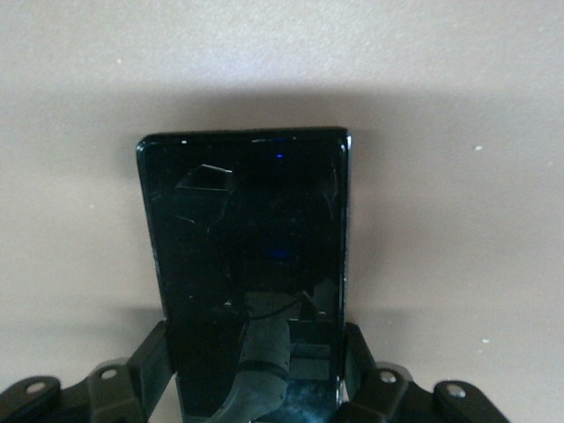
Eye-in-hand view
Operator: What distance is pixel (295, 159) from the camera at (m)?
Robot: ~0.112 metres
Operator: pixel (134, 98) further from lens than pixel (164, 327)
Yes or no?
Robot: no
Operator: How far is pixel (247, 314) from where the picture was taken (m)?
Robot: ~0.133 metres
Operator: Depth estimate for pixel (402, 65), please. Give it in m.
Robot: ~0.109 metres
